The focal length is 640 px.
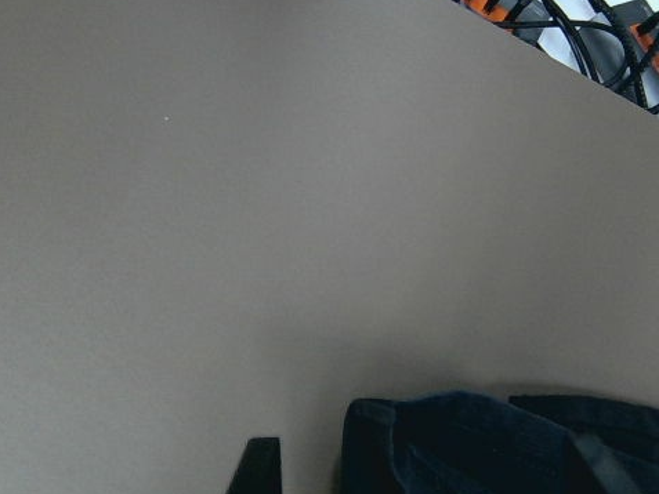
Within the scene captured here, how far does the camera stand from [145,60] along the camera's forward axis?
30.1cm

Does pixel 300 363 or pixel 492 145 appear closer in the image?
pixel 300 363

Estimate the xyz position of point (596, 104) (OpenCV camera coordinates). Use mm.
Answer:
(150, -80, 350)

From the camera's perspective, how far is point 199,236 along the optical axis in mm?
288

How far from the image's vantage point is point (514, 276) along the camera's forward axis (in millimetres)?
317

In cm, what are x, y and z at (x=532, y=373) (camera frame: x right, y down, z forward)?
(9.8, 6.1, 30.6)

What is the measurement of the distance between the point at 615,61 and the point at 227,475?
0.346 m

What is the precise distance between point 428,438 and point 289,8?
21.7 centimetres

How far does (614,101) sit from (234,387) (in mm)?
258

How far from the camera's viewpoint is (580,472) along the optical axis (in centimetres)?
13.1

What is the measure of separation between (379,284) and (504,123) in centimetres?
11.5

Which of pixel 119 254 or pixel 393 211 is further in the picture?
pixel 393 211

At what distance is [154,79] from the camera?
300 mm

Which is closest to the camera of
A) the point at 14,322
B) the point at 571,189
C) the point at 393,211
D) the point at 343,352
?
the point at 14,322

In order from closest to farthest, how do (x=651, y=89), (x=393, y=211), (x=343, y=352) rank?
(x=343, y=352)
(x=393, y=211)
(x=651, y=89)

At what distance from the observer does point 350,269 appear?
0.299 metres

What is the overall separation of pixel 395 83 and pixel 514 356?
149 mm

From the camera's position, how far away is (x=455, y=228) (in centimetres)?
31.6

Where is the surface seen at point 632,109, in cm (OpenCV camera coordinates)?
(17.2, -7.8, 35.4)

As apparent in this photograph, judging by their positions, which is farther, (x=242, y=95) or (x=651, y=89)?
(x=651, y=89)

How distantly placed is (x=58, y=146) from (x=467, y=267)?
194mm

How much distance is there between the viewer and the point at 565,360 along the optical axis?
1.021 ft

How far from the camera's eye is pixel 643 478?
0.273 metres
